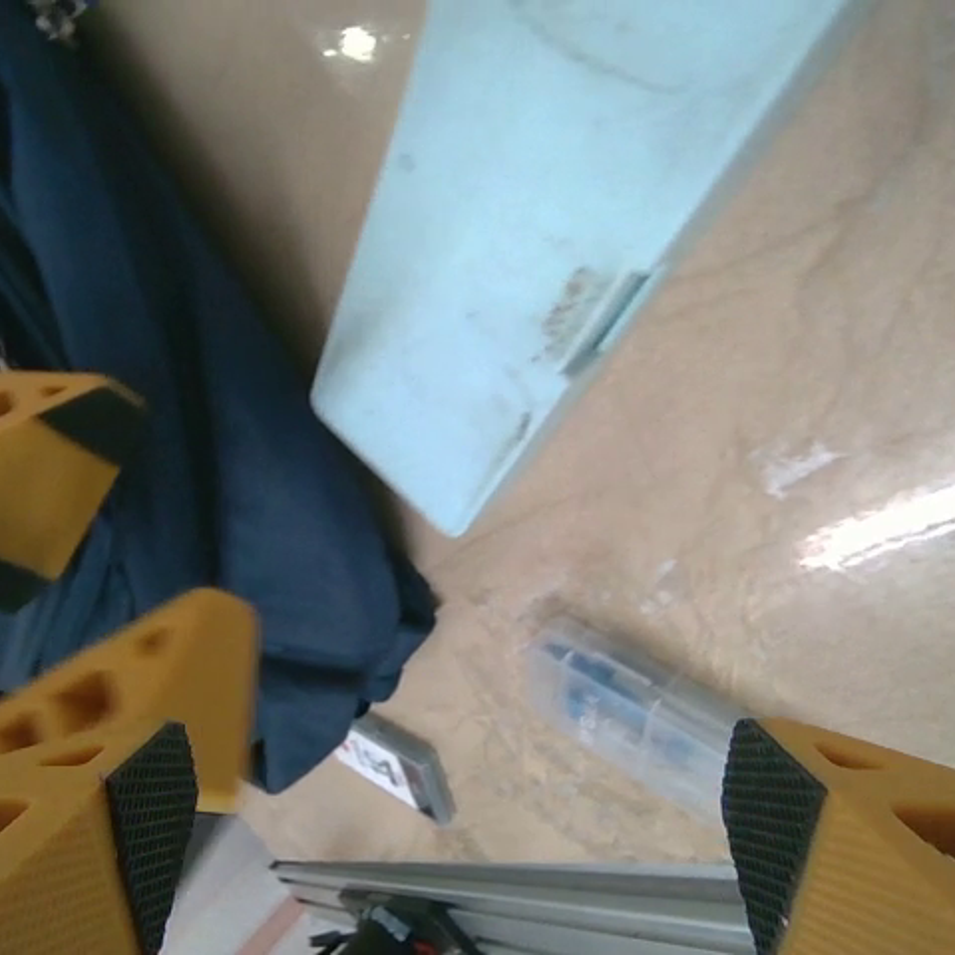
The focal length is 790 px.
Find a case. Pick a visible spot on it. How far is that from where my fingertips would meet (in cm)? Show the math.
Where the fingertips would meet: pixel (458, 755), depth: about 9.4 cm
Case: pixel (587, 219), depth: about 14.5 cm
Forward = object depth - fingertip depth = 14.5 - 9.4 = 5.1 cm
Right of the fingertips: about 2.4 cm
Down from the fingertips: about -8.1 cm
Distance = sqrt(forward^2 + right^2 + down^2) = sqrt(5.1^2 + 2.4^2 + (-8.1)^2) = 9.9 cm
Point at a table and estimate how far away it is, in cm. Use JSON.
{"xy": [460, 830], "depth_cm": 42.6}
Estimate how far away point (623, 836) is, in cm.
31.4
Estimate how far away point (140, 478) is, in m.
0.229
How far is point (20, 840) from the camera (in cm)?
6.4
